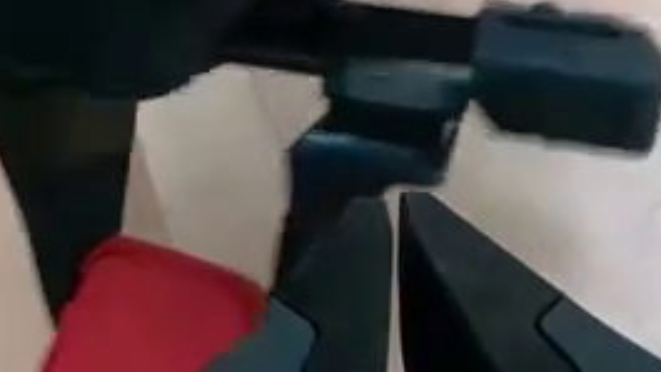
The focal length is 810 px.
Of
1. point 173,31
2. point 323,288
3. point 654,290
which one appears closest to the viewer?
point 323,288

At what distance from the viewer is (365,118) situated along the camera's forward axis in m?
0.158

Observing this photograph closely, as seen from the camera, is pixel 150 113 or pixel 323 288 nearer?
pixel 323 288

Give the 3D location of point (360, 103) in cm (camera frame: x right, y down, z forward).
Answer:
(0.6, -1.6, 15.7)

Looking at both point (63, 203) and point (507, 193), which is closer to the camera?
point (63, 203)

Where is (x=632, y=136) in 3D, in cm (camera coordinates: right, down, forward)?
(5.2, -0.9, 14.1)

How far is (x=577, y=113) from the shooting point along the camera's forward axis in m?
0.141

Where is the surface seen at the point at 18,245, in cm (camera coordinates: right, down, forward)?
(-11.0, 2.1, 28.6)

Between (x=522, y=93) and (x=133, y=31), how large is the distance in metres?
0.072

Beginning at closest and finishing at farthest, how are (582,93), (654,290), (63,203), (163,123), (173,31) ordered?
1. (173,31)
2. (582,93)
3. (63,203)
4. (654,290)
5. (163,123)

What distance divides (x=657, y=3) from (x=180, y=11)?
209mm

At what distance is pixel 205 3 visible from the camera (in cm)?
10.5

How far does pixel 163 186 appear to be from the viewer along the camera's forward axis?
282mm

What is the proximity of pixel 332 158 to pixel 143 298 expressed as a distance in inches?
2.23

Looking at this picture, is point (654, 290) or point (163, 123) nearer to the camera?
point (654, 290)

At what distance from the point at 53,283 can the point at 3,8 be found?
0.102m

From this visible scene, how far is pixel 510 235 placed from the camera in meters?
0.252

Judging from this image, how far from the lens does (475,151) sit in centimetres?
26.2

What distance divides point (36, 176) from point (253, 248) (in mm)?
100

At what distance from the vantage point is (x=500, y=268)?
0.082m

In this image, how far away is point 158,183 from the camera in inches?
11.11

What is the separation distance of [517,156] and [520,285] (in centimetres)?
18.6

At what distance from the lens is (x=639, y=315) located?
238 mm
